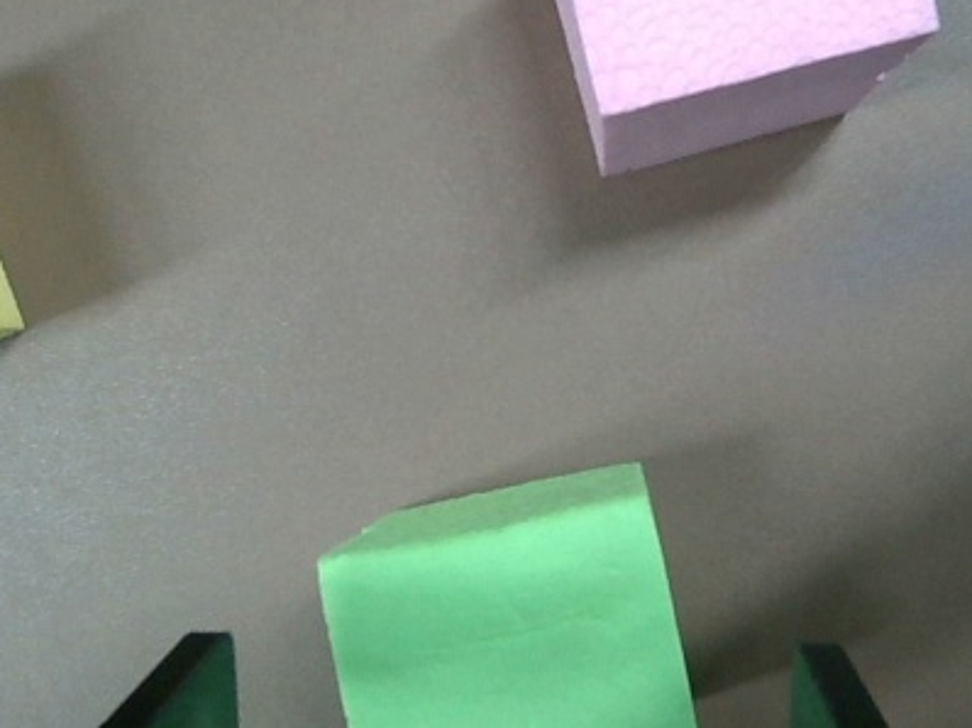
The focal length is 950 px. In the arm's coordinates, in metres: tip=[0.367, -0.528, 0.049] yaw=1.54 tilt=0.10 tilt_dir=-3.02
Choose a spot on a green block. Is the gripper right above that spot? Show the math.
Green block: pixel (514, 687)
Going straight down, the gripper lands at: (514, 689)
Gap right in the picture ≈ 0.000 m
Gap up in the picture ≈ 0.000 m
Picture right, in the arm's axes = (cos(yaw), sin(yaw)) = (cos(1.54), sin(1.54)) = (0.031, 1.000)
Picture up, in the arm's axes = (-sin(yaw), cos(yaw)) = (-1.000, 0.031)
Move = gap right · picture right + gap up · picture up = 0.000 · (0.031, 1.000) + 0.000 · (-1.000, 0.031) = (0.000, 0.000) m
New position = tip + move = (0.367, -0.528) + (0.000, 0.000) = (0.367, -0.528) m
Distance to move = √(0.000² + 0.000²) = 0.000 m
Lined up (within 0.02 m)? 0.000 < 0.02, so yes
